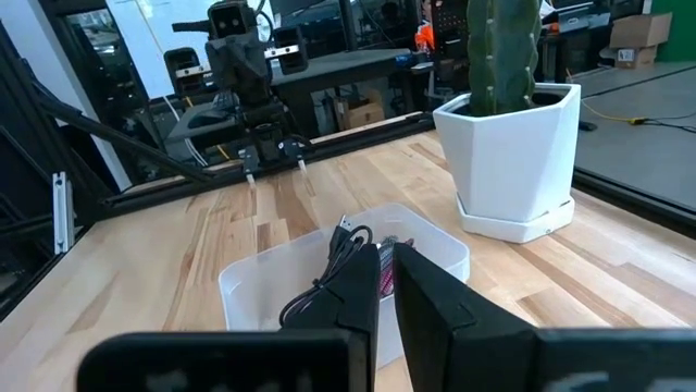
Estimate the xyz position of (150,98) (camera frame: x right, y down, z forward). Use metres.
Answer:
(-1.762, -0.846, 3.027)

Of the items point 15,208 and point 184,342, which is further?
point 15,208

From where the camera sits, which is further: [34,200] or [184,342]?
[34,200]

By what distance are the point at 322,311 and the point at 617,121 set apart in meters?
3.773

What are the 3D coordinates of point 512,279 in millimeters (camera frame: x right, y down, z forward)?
(150, 78, 334)

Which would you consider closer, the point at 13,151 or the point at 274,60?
the point at 274,60

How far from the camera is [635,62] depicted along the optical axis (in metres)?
4.292

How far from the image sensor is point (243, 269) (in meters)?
0.326

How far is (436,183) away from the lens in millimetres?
554

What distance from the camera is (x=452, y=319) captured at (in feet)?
0.200

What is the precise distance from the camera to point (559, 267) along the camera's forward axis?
337mm

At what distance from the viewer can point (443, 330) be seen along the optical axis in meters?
0.062

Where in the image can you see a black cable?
(333, 259)

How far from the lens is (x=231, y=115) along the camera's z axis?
107.7 cm

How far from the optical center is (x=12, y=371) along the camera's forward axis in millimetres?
352

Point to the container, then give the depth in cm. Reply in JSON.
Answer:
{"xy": [261, 285], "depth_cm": 33.9}

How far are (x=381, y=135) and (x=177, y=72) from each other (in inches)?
17.20

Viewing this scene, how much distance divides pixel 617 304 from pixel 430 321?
0.303m

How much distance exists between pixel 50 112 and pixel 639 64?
18.693 ft
